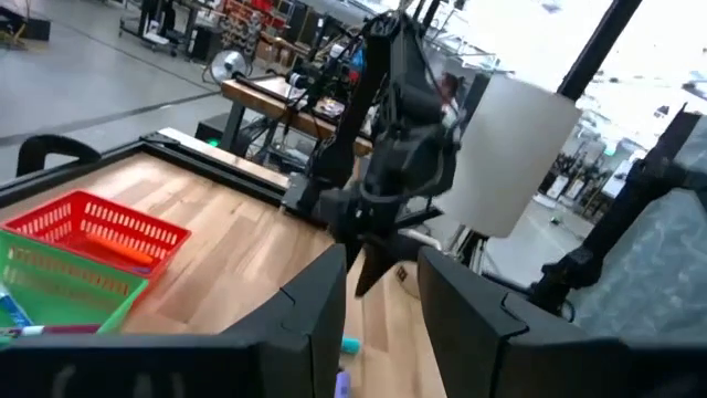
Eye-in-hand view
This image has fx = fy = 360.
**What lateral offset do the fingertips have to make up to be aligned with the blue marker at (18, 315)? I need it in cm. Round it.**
33 cm left.

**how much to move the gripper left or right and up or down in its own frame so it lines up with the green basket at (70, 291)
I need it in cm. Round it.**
31 cm left, 16 cm down.

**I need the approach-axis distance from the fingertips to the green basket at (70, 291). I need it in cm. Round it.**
22 cm.

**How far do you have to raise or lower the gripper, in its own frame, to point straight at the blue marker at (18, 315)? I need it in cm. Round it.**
16 cm down.

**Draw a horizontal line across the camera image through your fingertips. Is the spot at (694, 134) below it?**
No.

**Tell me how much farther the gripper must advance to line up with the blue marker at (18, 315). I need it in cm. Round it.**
18 cm.

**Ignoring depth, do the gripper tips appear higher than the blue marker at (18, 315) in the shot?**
Yes.

